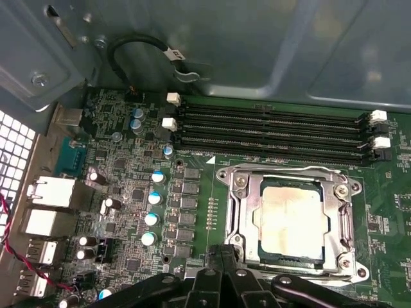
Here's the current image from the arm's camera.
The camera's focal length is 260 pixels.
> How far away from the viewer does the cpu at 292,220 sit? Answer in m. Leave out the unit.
0.165
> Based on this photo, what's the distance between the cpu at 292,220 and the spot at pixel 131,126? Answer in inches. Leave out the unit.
5.1
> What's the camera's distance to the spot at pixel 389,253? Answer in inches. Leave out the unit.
6.5
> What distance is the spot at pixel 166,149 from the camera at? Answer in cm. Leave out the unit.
18.1
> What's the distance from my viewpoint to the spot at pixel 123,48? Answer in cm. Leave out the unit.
15.9
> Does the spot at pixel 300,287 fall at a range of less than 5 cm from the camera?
no
